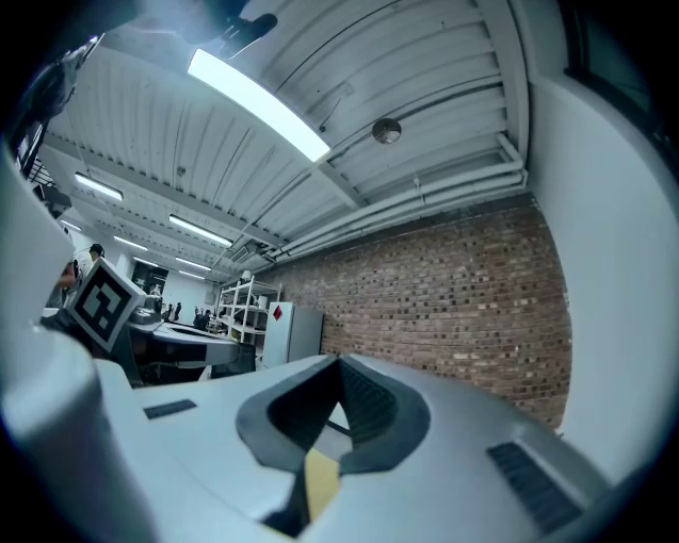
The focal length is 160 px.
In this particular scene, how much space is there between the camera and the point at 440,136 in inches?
41.50

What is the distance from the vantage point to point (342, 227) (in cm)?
202.3

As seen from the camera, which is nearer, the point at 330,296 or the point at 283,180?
the point at 283,180

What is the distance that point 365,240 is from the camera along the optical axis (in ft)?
6.948

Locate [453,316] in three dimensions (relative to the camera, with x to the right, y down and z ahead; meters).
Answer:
(0.990, 0.391, 1.201)

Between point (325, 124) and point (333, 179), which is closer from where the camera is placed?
point (325, 124)

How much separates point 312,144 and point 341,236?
51.24 inches

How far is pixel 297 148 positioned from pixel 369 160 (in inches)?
29.69

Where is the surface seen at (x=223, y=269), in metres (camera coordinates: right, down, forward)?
(-3.724, -0.061, 4.536)

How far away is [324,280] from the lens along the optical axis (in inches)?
94.04

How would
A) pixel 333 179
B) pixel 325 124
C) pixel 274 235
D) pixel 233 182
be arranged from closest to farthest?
pixel 325 124, pixel 333 179, pixel 233 182, pixel 274 235

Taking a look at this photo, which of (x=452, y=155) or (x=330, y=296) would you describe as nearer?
(x=452, y=155)

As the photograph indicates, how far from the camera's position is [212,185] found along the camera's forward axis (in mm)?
1738

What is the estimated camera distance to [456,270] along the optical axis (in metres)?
1.289

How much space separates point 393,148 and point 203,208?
9.084ft

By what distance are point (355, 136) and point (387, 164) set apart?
1.448ft

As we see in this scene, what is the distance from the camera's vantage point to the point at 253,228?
104.33 inches

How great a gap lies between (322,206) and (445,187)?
5.065 ft

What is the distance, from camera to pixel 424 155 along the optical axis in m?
1.277

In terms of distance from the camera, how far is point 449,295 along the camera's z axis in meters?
1.278

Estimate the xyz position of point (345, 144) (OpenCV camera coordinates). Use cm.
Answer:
(5.8, -119.2, 128.4)

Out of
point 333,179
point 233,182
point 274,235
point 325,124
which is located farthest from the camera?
point 274,235

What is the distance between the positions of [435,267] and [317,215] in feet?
5.897
